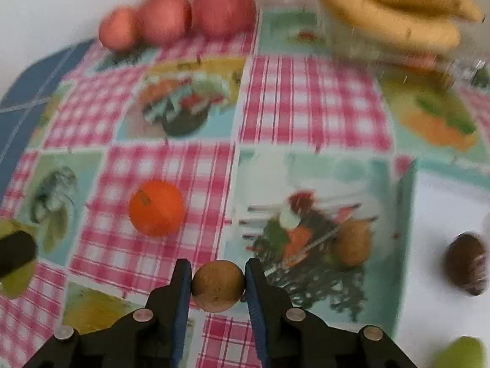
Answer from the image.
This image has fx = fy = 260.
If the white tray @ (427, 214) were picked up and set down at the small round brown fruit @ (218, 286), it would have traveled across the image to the left.
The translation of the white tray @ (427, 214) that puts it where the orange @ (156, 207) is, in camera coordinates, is 0.184 meters left, 0.005 meters up and 0.025 meters forward.
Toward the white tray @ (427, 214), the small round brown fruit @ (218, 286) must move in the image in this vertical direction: up.
